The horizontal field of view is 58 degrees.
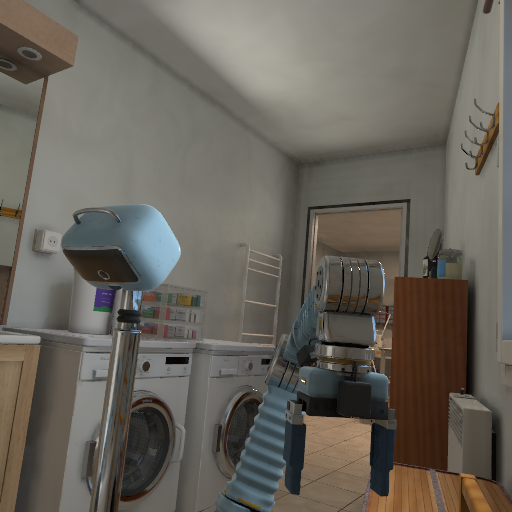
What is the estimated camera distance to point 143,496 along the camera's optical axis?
1835 millimetres

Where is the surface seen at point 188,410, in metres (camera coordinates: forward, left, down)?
(2.161, 0.313, 0.717)

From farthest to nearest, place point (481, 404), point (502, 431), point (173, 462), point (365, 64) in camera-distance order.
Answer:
point (365, 64), point (173, 462), point (481, 404), point (502, 431)

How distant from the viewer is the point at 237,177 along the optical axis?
347.6cm

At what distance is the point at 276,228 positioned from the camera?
393.8 centimetres

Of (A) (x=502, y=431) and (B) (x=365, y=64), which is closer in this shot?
(A) (x=502, y=431)

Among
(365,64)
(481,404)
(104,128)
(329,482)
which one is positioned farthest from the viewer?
(329,482)

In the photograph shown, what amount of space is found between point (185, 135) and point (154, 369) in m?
1.635

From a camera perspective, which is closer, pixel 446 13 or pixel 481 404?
pixel 481 404

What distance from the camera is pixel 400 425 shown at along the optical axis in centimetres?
184.5

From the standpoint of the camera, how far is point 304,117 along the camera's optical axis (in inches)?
132.39

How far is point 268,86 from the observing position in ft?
9.778

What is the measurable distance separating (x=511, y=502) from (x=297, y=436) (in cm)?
80.1

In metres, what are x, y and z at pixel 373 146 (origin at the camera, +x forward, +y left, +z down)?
(3.759, -0.948, -0.883)

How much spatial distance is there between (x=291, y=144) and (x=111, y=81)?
1726mm

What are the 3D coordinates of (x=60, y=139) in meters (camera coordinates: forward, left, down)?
(2.255, 0.946, -0.564)

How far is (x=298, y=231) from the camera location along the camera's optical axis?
4162 mm

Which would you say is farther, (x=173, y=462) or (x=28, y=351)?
(x=173, y=462)

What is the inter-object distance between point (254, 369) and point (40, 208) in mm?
1311

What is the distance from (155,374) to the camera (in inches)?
77.01

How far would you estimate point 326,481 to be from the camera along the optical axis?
303.4cm

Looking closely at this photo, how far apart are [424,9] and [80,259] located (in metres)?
2.095

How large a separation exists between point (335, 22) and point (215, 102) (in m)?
1.163
